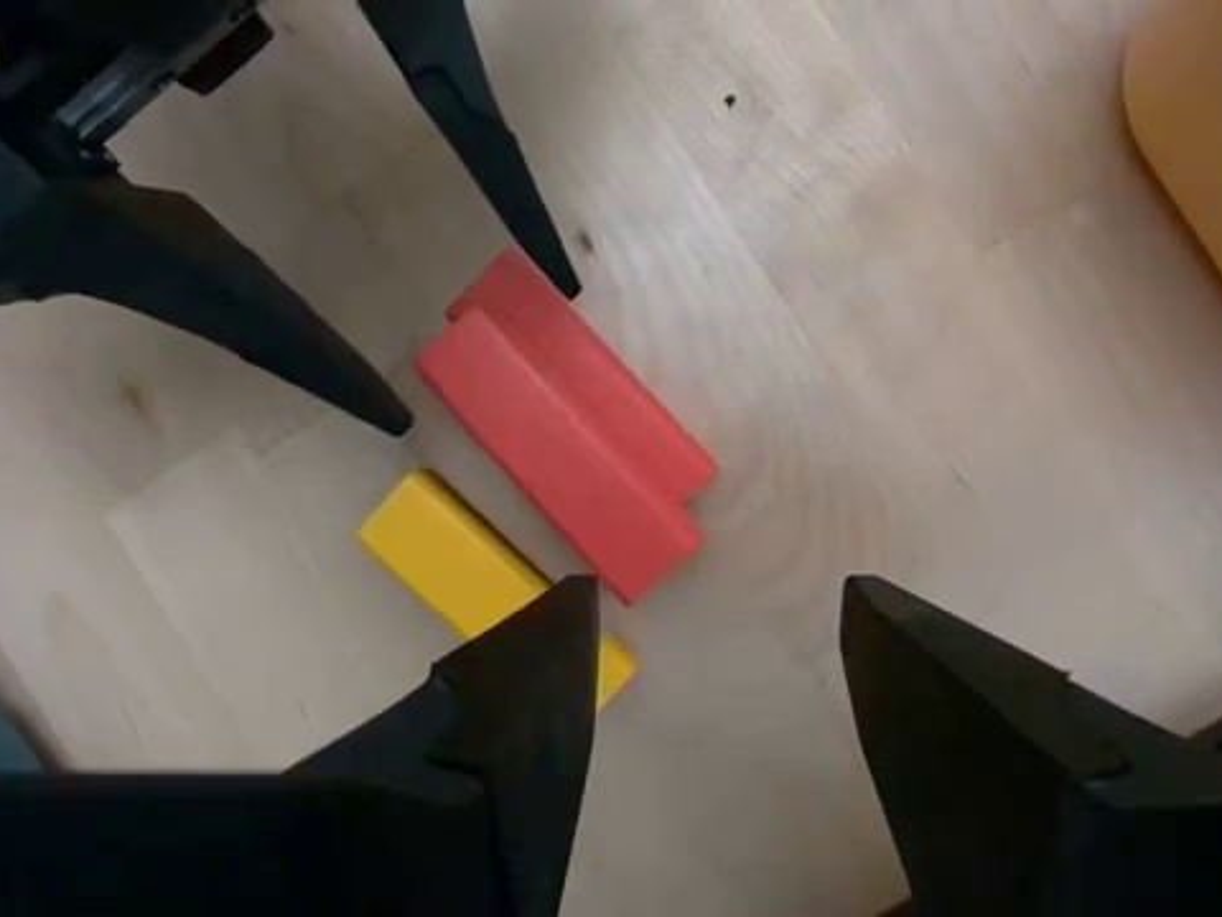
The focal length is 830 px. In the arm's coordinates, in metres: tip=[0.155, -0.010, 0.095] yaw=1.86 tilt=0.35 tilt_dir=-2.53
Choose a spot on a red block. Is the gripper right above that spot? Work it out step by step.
Red block: pixel (632, 533)
Where the gripper would land: (739, 525)
Error right in the image ≈ -0.024 m
Error up in the image ≈ 0.001 m
Image right, in the arm's axes = (cos(yaw), sin(yaw)) = (cos(1.86), sin(1.86)) = (-0.285, 0.958)
Image up, in the arm's axes = (-sin(yaw), cos(yaw)) = (-0.958, -0.285)
Move = error right × image right + error up × image up = -0.024 × (-0.285, 0.958) + 0.001 × (-0.958, -0.285) = (0.006, -0.023) m
Goal = tip + move = (0.155, -0.010) + (0.006, -0.023) = (0.161, -0.033) m
Length of the move = √(0.006² + (-0.023)²) = 0.024 m
Lined up (within 0.02 m)? 0.024 ≥ 0.02, so no
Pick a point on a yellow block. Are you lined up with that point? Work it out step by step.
Yellow block: pixel (439, 546)
Where the gripper would land: (739, 525)
Error right in the image ≈ -0.071 m
Error up in the image ≈ -0.004 m
Image right, in the arm's axes = (cos(yaw), sin(yaw)) = (cos(1.86), sin(1.86)) = (-0.285, 0.958)
Image up, in the arm's axes = (-sin(yaw), cos(yaw)) = (-0.958, -0.285)
Move = error right × image right + error up × image up = -0.071 × (-0.285, 0.958) + (-0.004) × (-0.958, -0.285) = (0.024, -0.067) m
Goal = tip + move = (0.155, -0.010) + (0.024, -0.067) = (0.179, -0.077) m
Length of the move = √(0.024² + (-0.067)²) = 0.071 m
Lined up (within 0.02 m)? 0.071 ≥ 0.02, so no
